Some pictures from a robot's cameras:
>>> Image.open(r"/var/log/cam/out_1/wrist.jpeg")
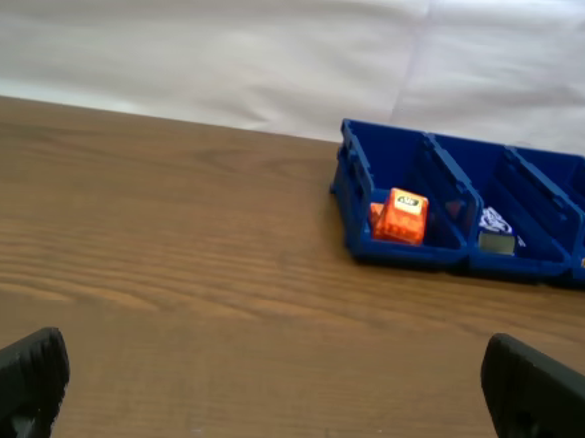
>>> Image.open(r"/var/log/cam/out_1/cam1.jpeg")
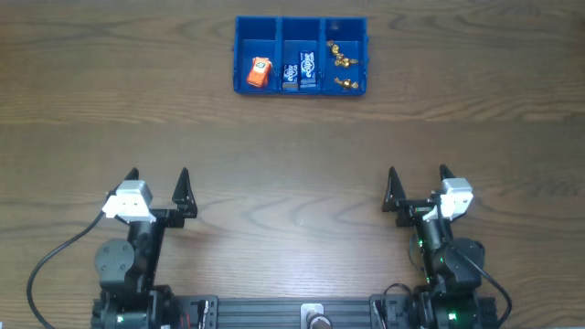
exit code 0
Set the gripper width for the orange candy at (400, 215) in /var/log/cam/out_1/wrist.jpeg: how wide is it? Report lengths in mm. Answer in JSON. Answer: {"answer_mm": 40}
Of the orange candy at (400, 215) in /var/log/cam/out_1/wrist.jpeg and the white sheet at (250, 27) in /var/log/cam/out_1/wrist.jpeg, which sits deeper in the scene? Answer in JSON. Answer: {"answer": "white sheet"}
